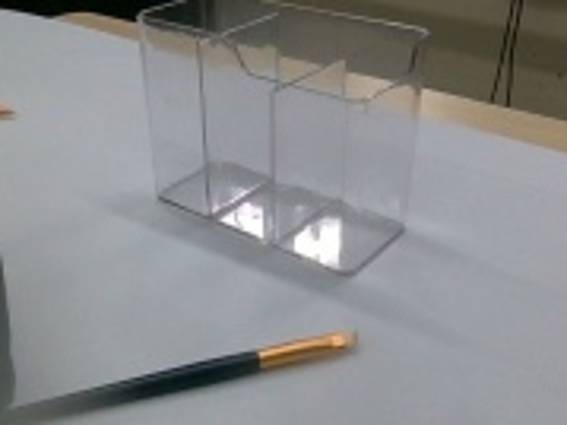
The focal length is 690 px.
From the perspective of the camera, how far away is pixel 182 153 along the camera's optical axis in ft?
1.14

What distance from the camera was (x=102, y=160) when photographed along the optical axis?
1.368 feet

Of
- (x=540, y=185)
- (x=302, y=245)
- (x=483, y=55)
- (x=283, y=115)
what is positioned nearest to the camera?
(x=283, y=115)

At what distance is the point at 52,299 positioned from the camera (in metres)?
0.30

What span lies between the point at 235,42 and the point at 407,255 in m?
0.13

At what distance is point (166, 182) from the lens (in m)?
0.37

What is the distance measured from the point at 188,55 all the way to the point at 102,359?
0.14 metres

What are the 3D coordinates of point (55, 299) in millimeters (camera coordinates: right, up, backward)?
(-100, -38, -298)

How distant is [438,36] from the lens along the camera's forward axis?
159.6cm

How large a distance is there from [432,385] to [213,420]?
0.08 meters

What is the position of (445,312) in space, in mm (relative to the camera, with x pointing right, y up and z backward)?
(68, -43, -294)

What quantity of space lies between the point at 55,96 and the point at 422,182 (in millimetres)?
282

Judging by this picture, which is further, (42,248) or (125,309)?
(42,248)

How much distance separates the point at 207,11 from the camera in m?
0.36

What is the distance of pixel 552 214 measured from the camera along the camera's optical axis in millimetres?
365

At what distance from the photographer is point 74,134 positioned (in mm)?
450

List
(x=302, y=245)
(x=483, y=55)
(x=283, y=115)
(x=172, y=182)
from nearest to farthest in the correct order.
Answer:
1. (x=283, y=115)
2. (x=302, y=245)
3. (x=172, y=182)
4. (x=483, y=55)

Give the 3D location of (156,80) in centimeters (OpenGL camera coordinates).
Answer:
(-6.2, 6.4, -33.6)

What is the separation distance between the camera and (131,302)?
0.976 ft

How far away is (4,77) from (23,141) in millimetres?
132

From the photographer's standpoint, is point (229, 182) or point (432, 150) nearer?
point (229, 182)

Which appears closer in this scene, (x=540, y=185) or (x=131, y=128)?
(x=540, y=185)

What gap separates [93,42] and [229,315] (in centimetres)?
41.2
